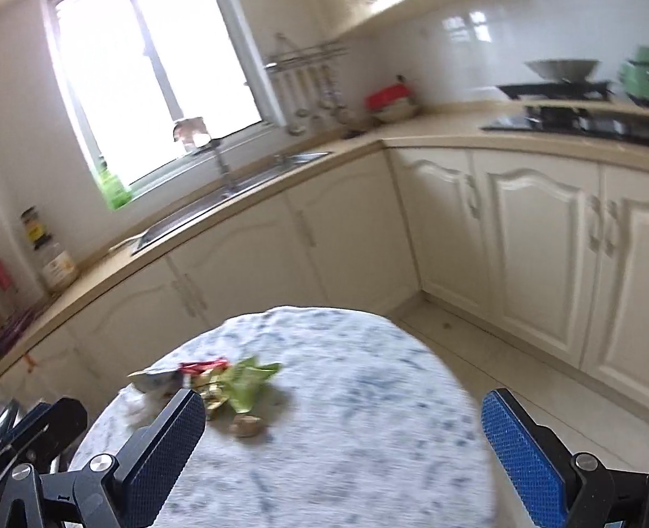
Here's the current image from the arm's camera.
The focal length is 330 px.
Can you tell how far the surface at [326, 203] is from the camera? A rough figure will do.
1.12 metres

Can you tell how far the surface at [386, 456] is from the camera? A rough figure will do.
0.24 metres

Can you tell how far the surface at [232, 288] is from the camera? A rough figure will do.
1.06 metres

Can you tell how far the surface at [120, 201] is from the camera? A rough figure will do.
1.27 metres

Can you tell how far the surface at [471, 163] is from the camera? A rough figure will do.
0.85 metres

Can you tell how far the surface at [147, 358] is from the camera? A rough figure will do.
0.98 metres

